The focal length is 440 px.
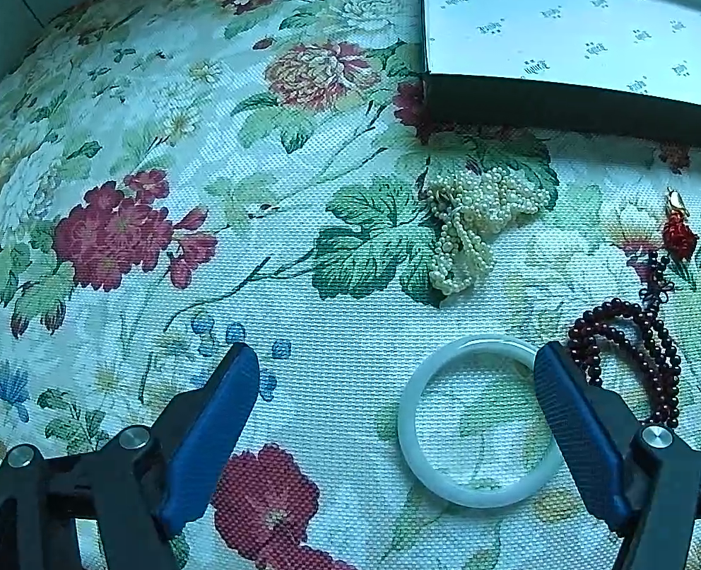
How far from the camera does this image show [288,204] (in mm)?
212

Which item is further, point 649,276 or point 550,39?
point 550,39

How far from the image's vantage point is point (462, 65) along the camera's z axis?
9.24 inches

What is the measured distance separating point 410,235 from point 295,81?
0.424 ft

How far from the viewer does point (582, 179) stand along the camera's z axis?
197 millimetres

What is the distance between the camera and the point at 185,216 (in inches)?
8.53

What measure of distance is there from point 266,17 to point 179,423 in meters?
0.30

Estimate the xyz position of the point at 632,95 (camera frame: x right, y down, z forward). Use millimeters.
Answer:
(142, -94, 172)

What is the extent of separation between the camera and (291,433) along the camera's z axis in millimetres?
169

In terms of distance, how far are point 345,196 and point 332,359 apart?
8.0 cm

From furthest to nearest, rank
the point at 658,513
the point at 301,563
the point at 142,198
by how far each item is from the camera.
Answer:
the point at 142,198, the point at 301,563, the point at 658,513

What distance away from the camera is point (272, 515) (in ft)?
0.52

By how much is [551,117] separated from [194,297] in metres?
0.20

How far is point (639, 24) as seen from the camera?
0.24 meters

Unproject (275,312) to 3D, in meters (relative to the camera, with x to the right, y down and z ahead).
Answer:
(-0.033, 0.013, 0.191)

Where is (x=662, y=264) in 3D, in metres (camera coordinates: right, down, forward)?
(0.143, -0.006, 0.164)

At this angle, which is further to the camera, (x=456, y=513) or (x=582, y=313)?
(x=582, y=313)

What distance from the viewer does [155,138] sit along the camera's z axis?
0.797 feet

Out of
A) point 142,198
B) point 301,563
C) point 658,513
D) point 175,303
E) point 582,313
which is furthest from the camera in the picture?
point 142,198

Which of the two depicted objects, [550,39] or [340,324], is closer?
[340,324]

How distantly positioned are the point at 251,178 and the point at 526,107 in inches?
5.86

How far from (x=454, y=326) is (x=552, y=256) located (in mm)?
57

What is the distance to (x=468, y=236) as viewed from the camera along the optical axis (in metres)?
0.18
